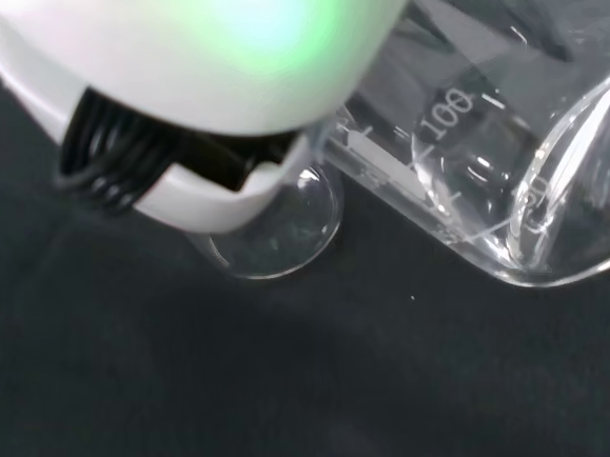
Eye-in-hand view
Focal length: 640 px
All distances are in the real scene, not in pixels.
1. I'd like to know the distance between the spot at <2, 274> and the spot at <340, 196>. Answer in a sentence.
Between the spot at <2, 274> and the spot at <340, 196>, the distance is 149 mm.
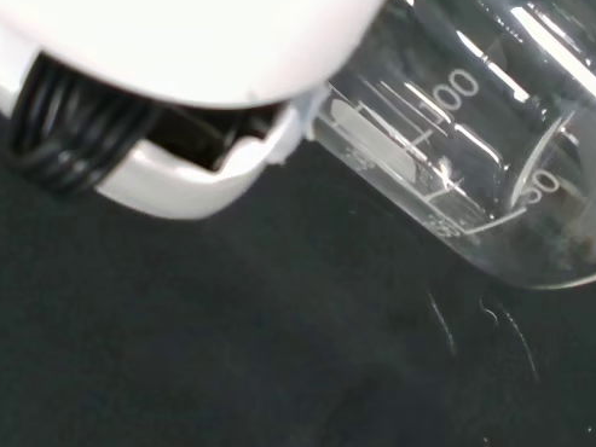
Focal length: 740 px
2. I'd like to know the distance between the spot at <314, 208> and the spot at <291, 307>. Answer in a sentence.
Between the spot at <314, 208> and the spot at <291, 307>, the distance is 38 mm.
